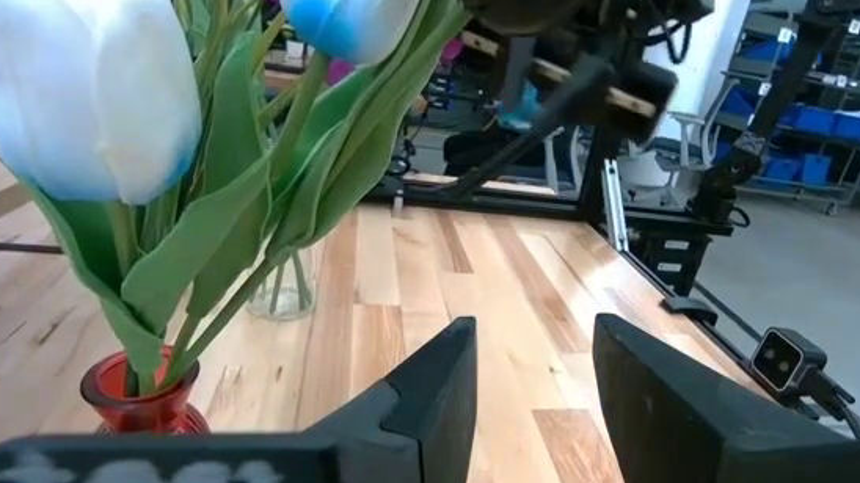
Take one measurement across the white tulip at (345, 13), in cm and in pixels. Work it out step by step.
Actual size ≈ 2.8 cm
Opposite edges: (286, 13), (413, 13)
Apparent size = 413 − 286 = 127 px
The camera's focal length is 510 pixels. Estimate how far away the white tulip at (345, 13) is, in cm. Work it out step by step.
Distance = focal length × actual size ÷ apparent size = 510 × 2.8 ÷ 127 = 11.2 cm
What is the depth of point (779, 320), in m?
2.777
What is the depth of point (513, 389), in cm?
40.6
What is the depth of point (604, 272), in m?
0.670
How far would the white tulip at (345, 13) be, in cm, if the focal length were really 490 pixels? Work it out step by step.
Distance = focal length × actual size ÷ apparent size = 490 × 2.8 ÷ 127 = 10.8 cm
